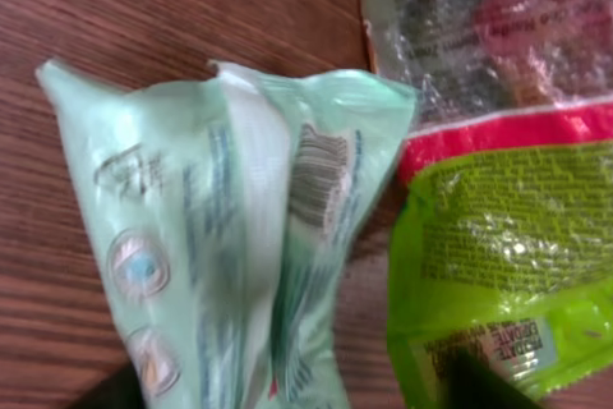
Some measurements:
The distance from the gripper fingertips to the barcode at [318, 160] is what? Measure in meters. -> Roughly 0.05 meters.
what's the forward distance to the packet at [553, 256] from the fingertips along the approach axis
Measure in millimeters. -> Roughly 21 millimeters.
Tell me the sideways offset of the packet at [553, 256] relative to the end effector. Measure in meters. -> 0.06 meters right.
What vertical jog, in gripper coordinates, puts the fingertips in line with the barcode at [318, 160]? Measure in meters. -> 0.04 meters up.
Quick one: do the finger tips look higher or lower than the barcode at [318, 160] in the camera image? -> Lower.
